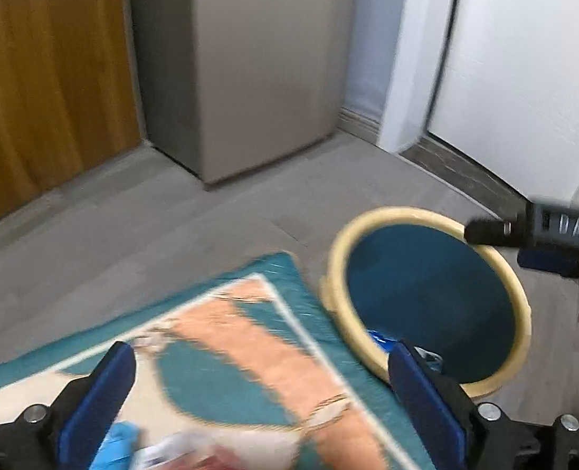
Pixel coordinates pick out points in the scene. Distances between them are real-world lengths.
Q: How far is the spot at <380, 242> away from the spot at <305, 448>? Reply in plain English.
A: Around 0.275 meters, point to point.
Q: Give the range difference of the spot at <315, 4> relative to the spot at <121, 309>. Reply in plain English.
A: Close to 0.155 meters.
Q: does the spot at <267, 5> exceed 2 meters in distance from the camera
Answer yes or no.
A: No
Q: Who is nearer to the camera, the spot at <380, 242> or the spot at <395, 402>? Reply in plain English.
A: The spot at <395, 402>, it seems.
